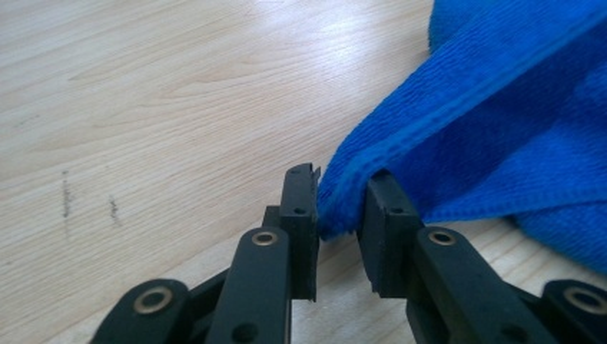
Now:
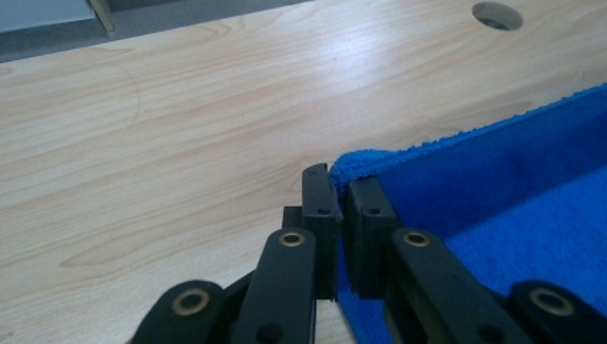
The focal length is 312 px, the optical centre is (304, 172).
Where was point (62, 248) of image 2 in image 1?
[69, 73]
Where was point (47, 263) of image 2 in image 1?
[59, 81]
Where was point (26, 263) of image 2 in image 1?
[43, 83]
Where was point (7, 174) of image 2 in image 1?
[21, 43]
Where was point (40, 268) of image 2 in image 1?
[54, 84]
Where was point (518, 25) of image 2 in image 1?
out of view
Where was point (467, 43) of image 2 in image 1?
out of view
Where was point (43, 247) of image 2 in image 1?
[55, 74]
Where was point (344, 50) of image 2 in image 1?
out of view
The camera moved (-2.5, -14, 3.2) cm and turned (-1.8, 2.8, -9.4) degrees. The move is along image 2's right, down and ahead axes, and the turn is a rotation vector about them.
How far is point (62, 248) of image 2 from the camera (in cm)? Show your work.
Same point in image 1: (69, 73)
Lens distortion: small
With the camera's turn undone = (69, 73) rotated by (1.8, -2.8, 9.4) degrees = (62, 18)
Parallax in y = 18 - 248 = -230 px
Pixels from centre = 18 - 172 = -154 px
Depth = (focal length * move down - pixels from centre * move ahead) / parallax = (312 * (-14) - (-154) * 3.2) / (-230) = (-4368 - (-492.8)) / (-230) = -3875.2 / (-230) = 16.8 cm
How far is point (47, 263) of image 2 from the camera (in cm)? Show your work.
Same point in image 1: (59, 81)
Lens distortion: small
With the camera's turn undone = (59, 81) rotated by (1.8, -2.8, 9.4) degrees = (51, 24)
Parallax in y = 24 - 263 = -239 px
Pixels from centre = 24 - 172 = -148 px
Depth = (focal length * move down - pixels from centre * move ahead) / parallax = (312 * (-14) - (-148) * 3.2) / (-239) = (-4368 - (-473.6)) / (-239) = -3894.4 / (-239) = 16.3 cm
